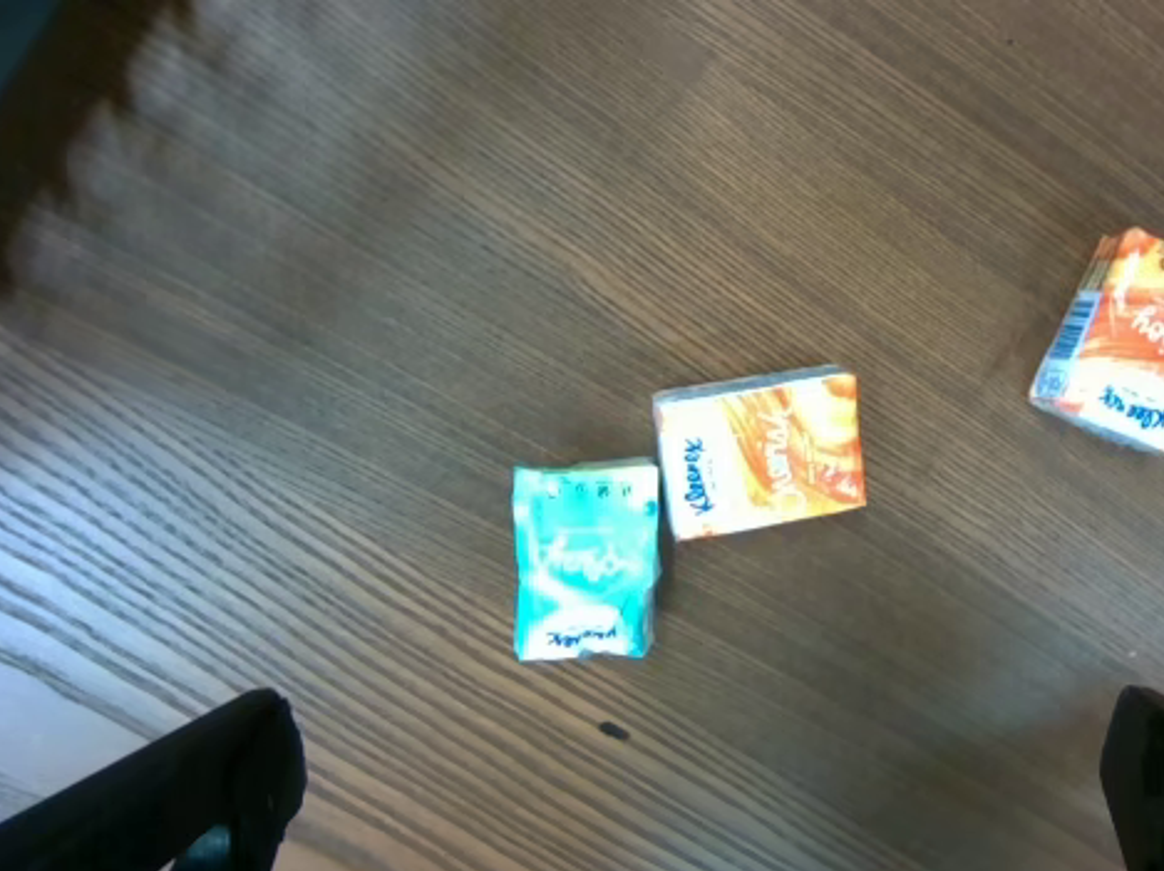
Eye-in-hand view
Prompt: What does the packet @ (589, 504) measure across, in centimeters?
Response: It's about 4.9 centimeters across.

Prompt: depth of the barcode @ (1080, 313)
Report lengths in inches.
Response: Roughly 12.2 inches from the viewpoint.

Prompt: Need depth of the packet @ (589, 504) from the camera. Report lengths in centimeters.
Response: About 27.5 centimeters from the camera.

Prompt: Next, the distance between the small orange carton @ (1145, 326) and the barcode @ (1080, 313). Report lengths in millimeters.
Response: ~23 millimeters

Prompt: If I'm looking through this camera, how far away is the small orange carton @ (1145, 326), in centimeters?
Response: The depth is 29.8 centimeters.

